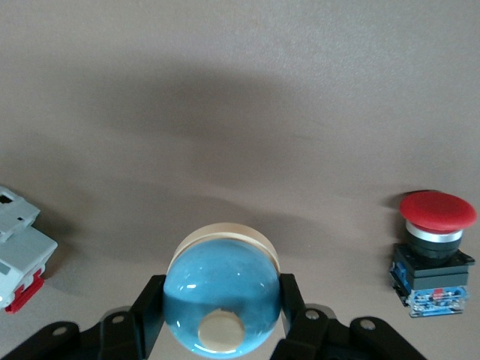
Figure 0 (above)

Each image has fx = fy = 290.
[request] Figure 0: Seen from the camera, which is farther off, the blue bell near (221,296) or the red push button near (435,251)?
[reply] red push button
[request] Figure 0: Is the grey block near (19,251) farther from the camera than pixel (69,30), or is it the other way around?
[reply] grey block near (19,251)
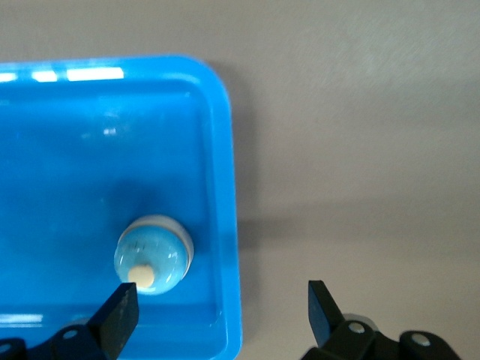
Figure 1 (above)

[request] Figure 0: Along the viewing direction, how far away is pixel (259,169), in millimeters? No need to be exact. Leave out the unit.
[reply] 183
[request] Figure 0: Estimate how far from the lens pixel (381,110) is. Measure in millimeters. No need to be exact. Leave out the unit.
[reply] 167
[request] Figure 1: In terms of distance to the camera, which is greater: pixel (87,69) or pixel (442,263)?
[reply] pixel (442,263)
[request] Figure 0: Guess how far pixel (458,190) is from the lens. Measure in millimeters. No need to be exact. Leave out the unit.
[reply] 182
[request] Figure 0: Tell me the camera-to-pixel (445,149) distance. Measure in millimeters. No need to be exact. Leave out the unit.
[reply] 173
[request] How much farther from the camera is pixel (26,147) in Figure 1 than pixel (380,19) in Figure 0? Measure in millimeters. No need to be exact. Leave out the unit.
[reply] 84
